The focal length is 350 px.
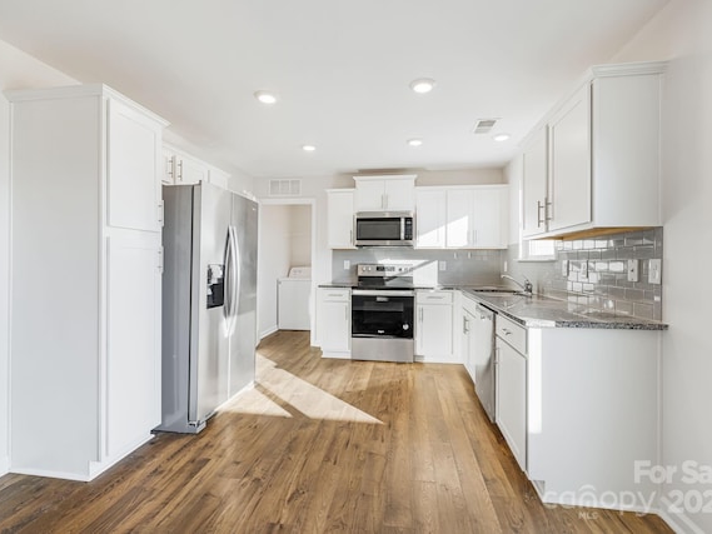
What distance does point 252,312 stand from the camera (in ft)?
10.8

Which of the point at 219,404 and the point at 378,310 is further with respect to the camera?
the point at 378,310

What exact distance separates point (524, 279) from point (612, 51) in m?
2.30

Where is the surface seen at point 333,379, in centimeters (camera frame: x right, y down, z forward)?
(-23, 119, 368)

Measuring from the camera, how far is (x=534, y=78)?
2.36 metres

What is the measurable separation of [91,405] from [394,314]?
3049 millimetres

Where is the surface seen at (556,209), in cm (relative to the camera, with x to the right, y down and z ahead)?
(128, -37, 219)

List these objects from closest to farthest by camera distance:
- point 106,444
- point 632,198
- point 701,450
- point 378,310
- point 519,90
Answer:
point 701,450 → point 632,198 → point 106,444 → point 519,90 → point 378,310

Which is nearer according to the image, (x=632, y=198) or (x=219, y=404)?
(x=632, y=198)

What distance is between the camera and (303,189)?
16.7ft

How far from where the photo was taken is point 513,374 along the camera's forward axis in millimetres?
2074

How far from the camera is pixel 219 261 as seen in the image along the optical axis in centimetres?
277

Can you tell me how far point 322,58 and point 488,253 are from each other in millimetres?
3418

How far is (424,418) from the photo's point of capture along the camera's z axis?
109 inches

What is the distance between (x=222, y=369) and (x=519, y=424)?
2.20 meters

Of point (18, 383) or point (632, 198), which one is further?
point (18, 383)

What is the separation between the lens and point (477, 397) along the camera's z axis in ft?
10.5

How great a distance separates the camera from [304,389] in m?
3.39

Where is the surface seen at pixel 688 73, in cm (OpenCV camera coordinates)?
(151, -88, 154)

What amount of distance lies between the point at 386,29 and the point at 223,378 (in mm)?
2710

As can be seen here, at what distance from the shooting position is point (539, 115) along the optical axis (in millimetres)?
2978

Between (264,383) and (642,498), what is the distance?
299cm

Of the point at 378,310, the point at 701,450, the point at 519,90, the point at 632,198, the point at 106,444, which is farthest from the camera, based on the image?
the point at 378,310
